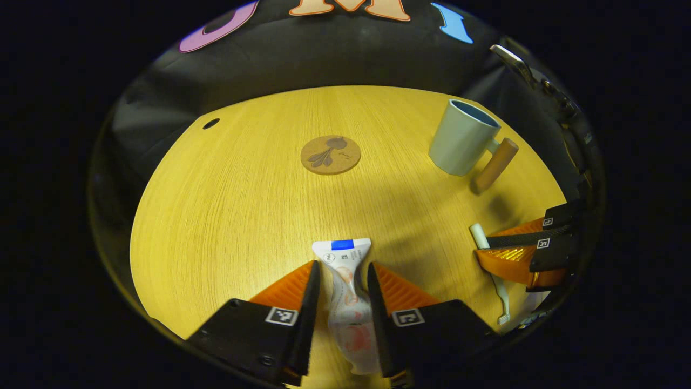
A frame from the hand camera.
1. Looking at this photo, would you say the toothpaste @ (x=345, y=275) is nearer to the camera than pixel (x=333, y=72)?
yep
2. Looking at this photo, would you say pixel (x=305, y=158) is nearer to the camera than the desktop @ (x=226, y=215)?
nope
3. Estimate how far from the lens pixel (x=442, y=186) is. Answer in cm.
It's roughly 20.8 centimeters from the lens.
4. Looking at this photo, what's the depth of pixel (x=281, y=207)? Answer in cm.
It's about 19.4 centimeters away.
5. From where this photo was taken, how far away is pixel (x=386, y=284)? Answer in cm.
Around 10.5 centimeters.
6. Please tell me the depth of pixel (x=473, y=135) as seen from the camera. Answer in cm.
Approximately 15.3 centimeters.
